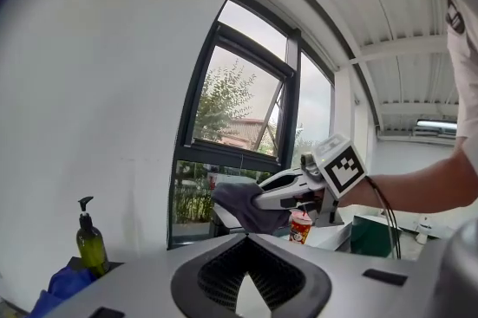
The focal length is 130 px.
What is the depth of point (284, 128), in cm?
97.9
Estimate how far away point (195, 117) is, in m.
0.62
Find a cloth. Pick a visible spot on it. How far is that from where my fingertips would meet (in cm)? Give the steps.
Where the fingertips would meet: at (255, 231), depth ≈ 11.0 cm
Cloth: at (240, 200), depth ≈ 23.2 cm
Forward = object depth - fingertip depth = 23.2 - 11.0 = 12.2 cm
Right of the fingertips ≈ -1.8 cm
Down from the fingertips ≈ -0.1 cm
Distance = √(forward² + right² + down²) = √(12.2² + (-1.8)² + (-0.1)²) = 12.3 cm
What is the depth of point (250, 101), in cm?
87.3
